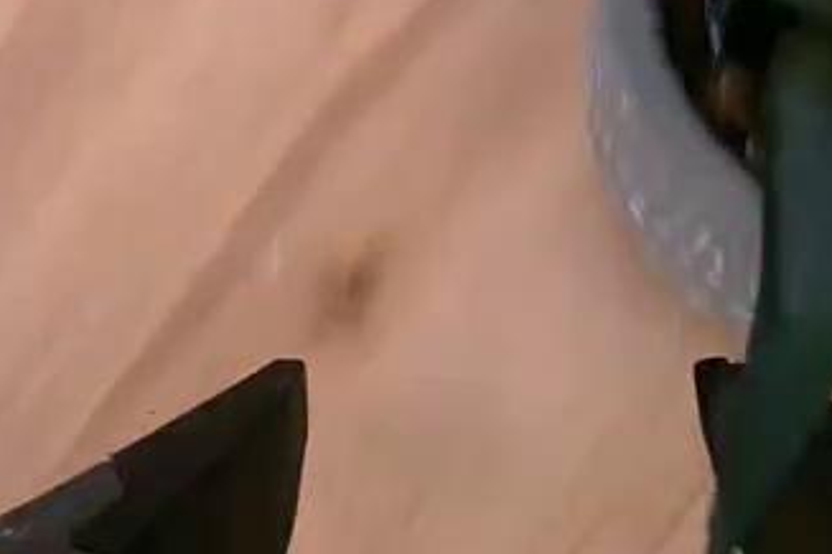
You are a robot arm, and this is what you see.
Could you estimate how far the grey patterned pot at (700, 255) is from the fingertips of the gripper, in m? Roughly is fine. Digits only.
0.06
